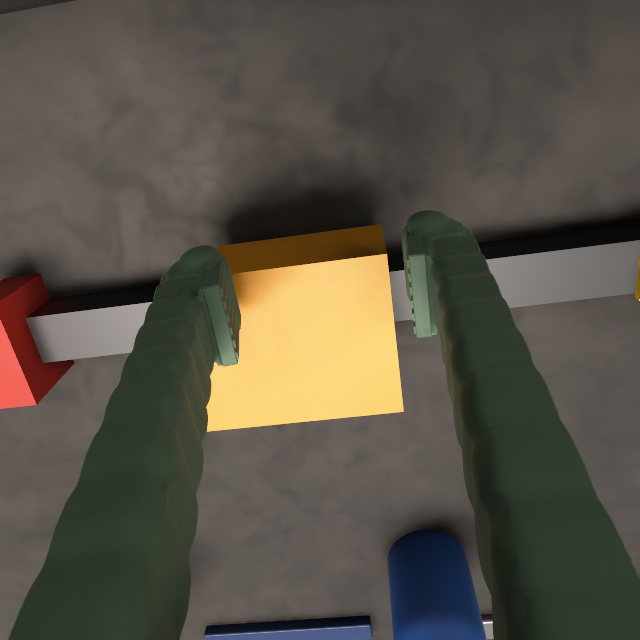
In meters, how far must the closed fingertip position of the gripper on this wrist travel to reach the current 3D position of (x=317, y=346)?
0.047

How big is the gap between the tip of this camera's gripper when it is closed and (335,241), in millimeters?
50

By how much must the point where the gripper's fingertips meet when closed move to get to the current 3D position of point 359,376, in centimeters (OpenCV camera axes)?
(2.0, 4.5, 4.2)

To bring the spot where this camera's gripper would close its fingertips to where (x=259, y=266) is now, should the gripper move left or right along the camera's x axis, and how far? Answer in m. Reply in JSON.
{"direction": "left", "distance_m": 0.028}

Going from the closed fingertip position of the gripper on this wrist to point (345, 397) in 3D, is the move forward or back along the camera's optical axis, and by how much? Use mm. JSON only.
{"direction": "forward", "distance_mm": 47}

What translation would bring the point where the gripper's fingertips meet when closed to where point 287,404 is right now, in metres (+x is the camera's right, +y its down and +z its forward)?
(-0.016, 0.060, 0.051)

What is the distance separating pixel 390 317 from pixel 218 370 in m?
0.089

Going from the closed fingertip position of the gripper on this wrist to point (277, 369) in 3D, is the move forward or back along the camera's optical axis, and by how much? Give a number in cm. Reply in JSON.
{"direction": "forward", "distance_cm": 4.2}

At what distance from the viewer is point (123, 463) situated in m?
0.111

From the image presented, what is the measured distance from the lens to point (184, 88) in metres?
0.298

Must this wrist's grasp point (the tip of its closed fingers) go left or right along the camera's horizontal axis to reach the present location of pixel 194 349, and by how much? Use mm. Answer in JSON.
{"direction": "left", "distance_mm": 38}

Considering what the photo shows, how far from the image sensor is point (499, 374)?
119mm

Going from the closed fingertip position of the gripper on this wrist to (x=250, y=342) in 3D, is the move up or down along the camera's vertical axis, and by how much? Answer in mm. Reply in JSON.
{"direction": "down", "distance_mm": 28}

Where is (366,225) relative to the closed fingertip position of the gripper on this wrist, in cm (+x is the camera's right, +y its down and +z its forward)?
(2.7, -3.8, 9.2)

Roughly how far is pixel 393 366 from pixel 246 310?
76 mm

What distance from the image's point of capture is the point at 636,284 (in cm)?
30.1

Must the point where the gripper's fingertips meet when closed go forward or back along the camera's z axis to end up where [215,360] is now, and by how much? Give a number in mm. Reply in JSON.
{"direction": "back", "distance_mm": 27}

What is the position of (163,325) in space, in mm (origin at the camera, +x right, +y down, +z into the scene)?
(-49, 2, 174)

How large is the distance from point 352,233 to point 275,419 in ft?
0.339

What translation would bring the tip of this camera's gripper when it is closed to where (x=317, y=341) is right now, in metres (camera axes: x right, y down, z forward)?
(-0.001, 0.027, 0.035)
